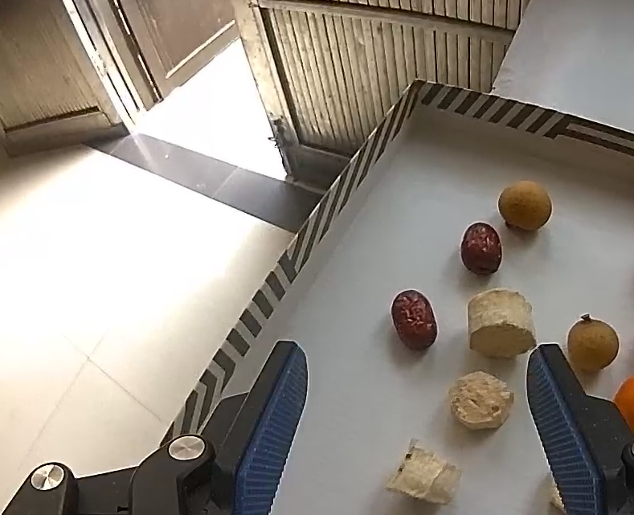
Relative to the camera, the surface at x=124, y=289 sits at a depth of 4 ft.
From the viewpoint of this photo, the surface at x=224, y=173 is 5 ft away.
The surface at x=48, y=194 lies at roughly 6 ft from the camera.
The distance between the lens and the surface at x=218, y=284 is 4 ft.
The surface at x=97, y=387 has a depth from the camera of 4 ft.
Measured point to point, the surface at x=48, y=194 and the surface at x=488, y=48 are 5 ft apart.
